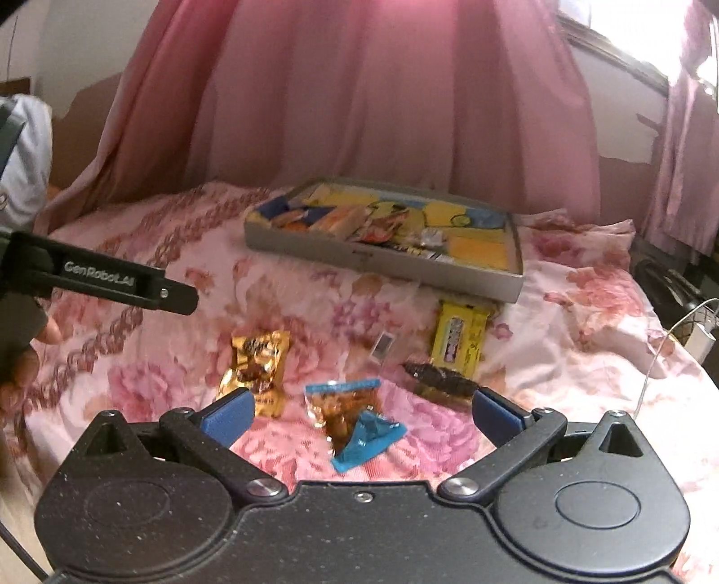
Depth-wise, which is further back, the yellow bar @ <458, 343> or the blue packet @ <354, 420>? yellow bar
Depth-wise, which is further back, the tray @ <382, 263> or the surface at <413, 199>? surface at <413, 199>
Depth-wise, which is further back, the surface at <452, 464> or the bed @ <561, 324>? bed @ <561, 324>
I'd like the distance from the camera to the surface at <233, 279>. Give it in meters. 0.386
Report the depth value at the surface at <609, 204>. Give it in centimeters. 64.4
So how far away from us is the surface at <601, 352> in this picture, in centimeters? 34.4
